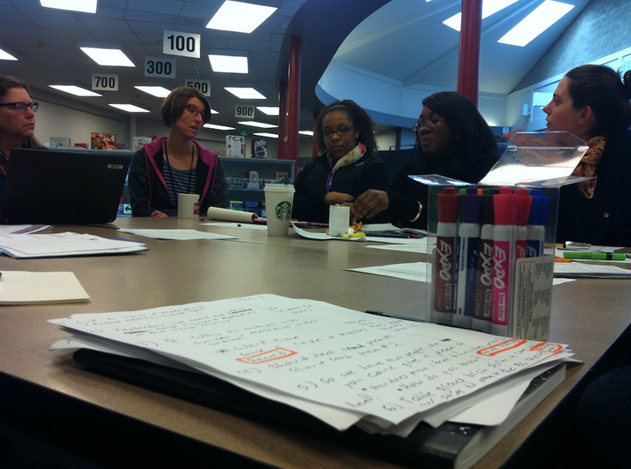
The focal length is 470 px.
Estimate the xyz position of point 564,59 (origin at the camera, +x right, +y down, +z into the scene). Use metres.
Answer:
(5.14, -3.62, 9.59)

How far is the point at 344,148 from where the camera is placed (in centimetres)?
270

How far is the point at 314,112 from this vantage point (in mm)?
11070

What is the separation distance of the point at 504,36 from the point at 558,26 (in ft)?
3.67

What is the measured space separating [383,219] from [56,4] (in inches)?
182

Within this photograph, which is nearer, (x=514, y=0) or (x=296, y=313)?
(x=296, y=313)

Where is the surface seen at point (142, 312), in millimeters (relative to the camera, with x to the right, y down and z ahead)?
(-160, 72, 431)

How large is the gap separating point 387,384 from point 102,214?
156 cm

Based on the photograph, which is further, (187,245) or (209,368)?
(187,245)

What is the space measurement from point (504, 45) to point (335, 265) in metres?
10.7

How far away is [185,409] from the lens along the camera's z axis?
270mm

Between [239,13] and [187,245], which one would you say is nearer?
[187,245]

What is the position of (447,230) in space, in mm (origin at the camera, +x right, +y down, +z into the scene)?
(129, -3, 457)

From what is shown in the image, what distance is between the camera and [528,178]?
0.50 meters

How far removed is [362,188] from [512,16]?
8.32m

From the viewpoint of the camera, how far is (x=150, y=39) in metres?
6.07

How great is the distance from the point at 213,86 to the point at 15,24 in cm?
357

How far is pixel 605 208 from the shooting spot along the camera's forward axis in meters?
1.74

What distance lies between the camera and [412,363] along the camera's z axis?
1.04 ft

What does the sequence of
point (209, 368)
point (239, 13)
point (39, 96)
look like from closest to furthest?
point (209, 368)
point (239, 13)
point (39, 96)

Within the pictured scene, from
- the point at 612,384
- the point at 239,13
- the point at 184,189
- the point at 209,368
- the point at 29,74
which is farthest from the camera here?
the point at 29,74

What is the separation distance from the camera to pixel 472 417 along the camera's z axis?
0.80 feet

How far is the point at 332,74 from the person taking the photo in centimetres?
974
